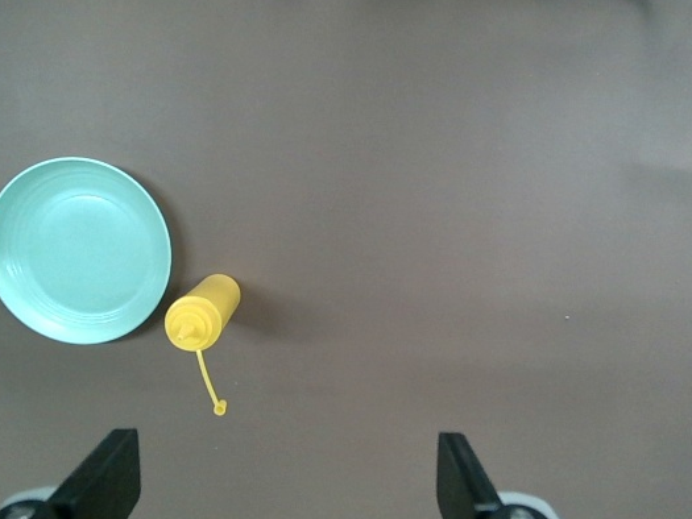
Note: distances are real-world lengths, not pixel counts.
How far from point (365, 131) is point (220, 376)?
318 mm

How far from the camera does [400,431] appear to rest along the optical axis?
592 millimetres

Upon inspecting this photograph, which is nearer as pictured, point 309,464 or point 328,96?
point 328,96

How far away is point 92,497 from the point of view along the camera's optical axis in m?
0.118

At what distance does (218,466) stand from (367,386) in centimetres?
20.1

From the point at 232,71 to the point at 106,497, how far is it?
1.598 feet

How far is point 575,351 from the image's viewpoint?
586 millimetres

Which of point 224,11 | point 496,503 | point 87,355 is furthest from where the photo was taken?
point 87,355

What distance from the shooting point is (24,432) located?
1.905 ft

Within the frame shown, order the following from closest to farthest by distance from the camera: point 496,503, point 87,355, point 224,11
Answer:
point 496,503, point 224,11, point 87,355

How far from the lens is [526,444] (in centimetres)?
60.0

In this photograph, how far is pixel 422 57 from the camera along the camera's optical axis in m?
0.538

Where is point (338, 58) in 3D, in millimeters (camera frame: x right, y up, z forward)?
(-9, 212, 535)

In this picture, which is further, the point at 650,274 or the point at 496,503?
the point at 650,274

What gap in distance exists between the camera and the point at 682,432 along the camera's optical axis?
0.604 metres

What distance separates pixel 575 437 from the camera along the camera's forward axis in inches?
23.64

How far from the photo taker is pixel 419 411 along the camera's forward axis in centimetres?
59.0

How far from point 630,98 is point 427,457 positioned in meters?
0.457

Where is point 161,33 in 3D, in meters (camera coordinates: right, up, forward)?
(-0.195, 0.238, 0.526)

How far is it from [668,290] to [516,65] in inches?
11.94

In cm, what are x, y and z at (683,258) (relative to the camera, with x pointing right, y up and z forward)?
(37.4, 0.1, 57.6)

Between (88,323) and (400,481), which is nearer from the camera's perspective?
(88,323)

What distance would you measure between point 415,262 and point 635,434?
33.0cm
